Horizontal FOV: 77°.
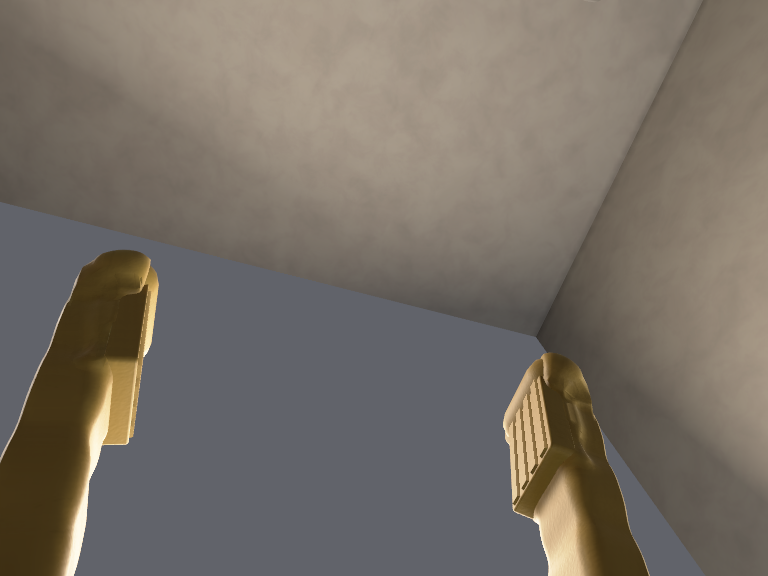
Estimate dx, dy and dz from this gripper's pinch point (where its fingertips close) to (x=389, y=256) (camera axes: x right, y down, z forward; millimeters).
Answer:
(48, -233, 3151)

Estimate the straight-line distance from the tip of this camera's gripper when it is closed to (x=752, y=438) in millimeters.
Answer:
2335

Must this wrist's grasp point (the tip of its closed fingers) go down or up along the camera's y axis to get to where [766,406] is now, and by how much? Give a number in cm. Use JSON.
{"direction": "down", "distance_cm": 44.1}

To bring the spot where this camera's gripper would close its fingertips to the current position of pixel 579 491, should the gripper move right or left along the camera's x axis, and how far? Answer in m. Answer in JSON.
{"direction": "right", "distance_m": 0.049}

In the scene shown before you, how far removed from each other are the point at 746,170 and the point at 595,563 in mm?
2740

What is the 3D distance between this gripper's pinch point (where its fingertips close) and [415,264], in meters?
3.202

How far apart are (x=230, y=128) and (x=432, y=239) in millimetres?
1450

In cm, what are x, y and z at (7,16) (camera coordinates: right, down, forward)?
(-201.4, -145.3, 256.5)

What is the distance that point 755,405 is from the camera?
1894mm

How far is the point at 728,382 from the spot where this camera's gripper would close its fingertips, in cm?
242.7

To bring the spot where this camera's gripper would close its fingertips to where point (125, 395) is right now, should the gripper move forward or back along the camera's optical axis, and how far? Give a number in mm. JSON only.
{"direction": "back", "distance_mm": 43}

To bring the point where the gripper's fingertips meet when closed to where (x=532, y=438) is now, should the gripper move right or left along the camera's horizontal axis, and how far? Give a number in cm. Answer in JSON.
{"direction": "right", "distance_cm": 4.6}

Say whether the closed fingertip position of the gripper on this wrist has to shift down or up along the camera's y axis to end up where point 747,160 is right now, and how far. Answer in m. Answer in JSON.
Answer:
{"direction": "up", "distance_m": 0.605}

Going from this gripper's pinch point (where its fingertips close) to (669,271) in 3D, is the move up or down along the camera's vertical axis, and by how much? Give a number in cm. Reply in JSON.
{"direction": "up", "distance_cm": 10.3}

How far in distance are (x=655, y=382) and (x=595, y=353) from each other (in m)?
0.518

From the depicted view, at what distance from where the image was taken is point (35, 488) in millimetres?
62

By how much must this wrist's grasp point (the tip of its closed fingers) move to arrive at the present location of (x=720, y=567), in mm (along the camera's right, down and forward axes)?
(1322, 1073, 1735)

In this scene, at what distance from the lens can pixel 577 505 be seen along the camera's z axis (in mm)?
94

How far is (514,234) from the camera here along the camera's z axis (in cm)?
328.4

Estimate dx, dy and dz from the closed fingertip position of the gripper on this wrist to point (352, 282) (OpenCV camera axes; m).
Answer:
(-0.210, -0.055, 3.211)
